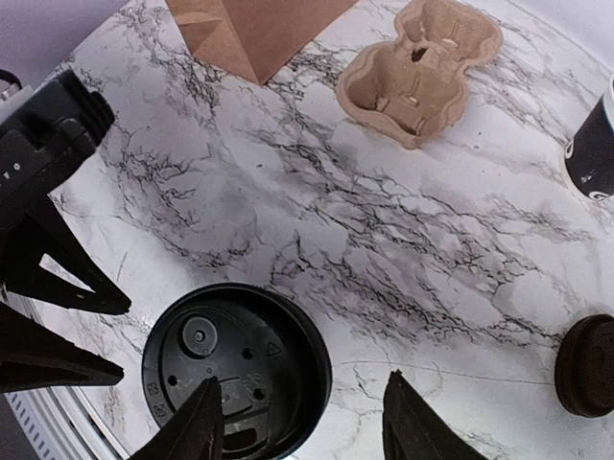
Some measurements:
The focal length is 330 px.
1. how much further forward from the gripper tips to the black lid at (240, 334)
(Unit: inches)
The black lid at (240, 334): 1.3in.
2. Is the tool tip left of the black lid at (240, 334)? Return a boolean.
False
